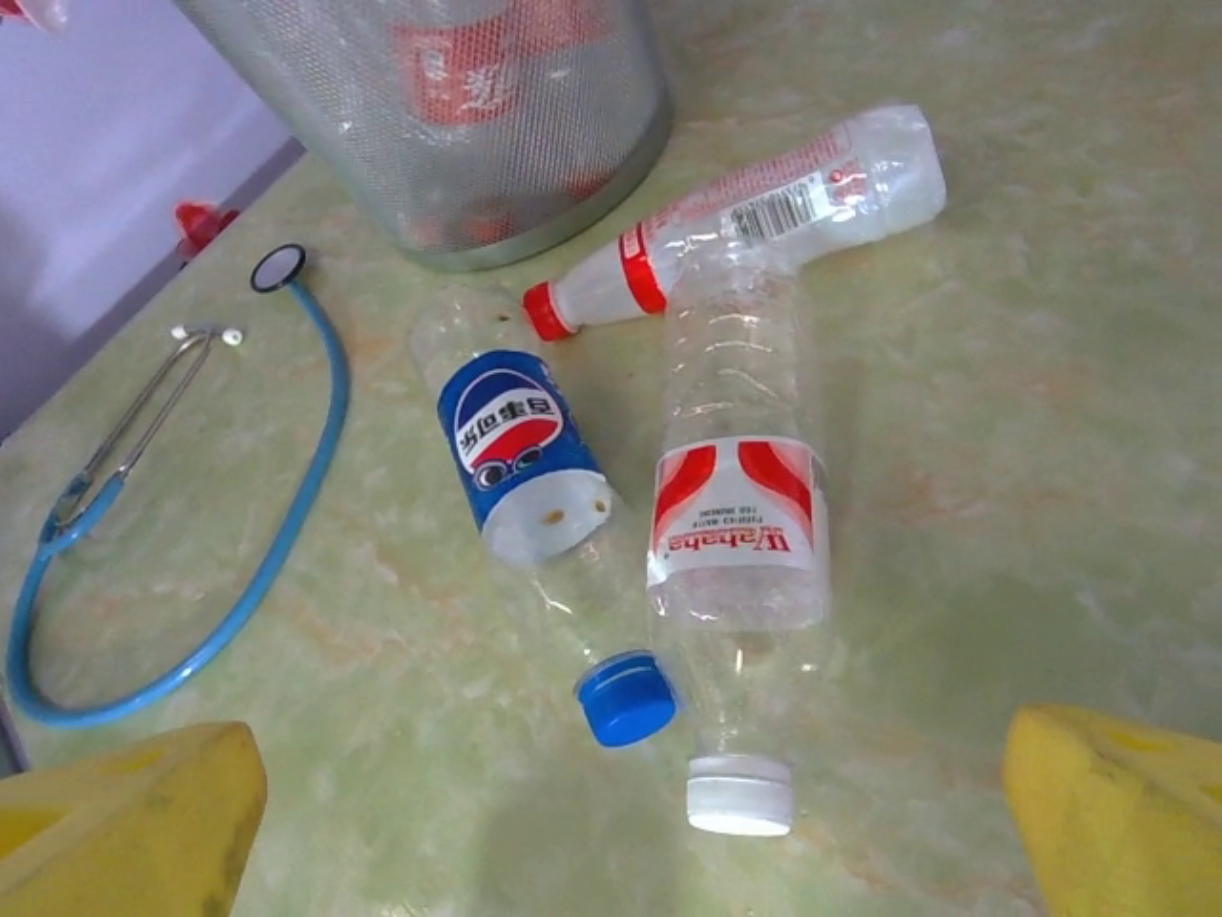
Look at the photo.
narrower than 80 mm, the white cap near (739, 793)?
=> yes
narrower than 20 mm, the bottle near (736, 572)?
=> no
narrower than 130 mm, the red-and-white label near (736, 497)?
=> yes
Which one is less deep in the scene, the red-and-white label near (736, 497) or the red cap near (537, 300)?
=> the red-and-white label
